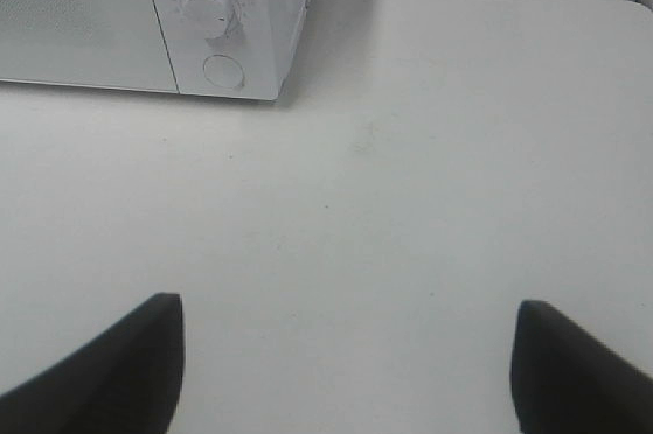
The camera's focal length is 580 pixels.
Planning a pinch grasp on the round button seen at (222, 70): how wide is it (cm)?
3.5 centimeters
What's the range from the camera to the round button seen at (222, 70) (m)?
0.511 meters
